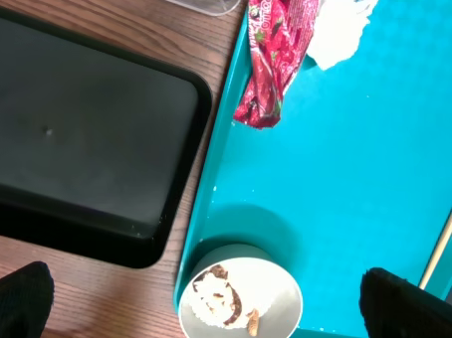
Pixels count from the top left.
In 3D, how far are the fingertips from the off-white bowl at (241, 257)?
22.2 cm.
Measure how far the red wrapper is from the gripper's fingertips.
23.3 cm.
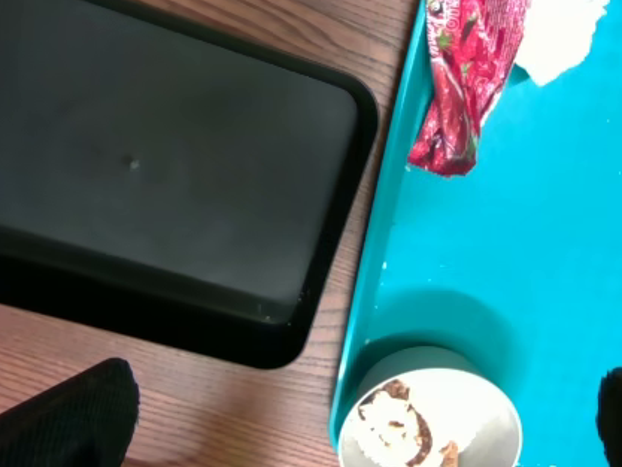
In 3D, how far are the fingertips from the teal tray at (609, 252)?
29.2 cm.
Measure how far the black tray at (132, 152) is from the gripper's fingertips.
25.9 cm.
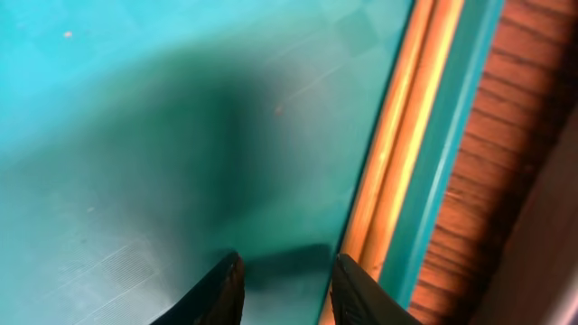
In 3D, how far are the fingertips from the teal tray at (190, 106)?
6.0 cm.
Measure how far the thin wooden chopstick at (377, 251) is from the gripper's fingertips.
3.3 cm.
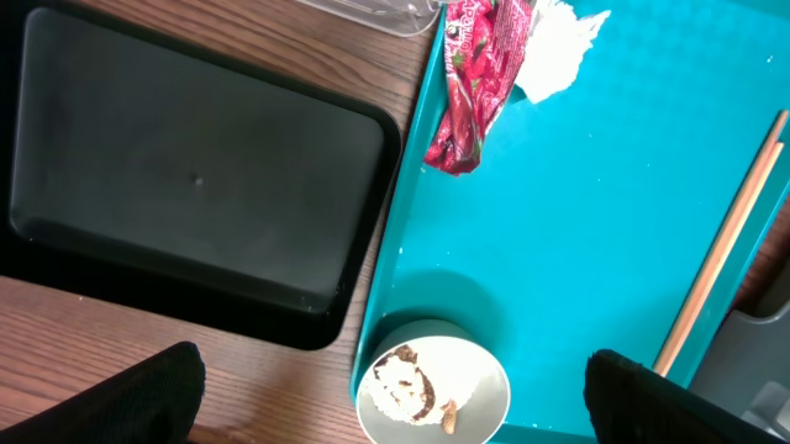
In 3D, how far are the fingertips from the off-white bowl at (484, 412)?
28.6 cm.
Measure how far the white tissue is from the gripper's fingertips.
24.3 cm.
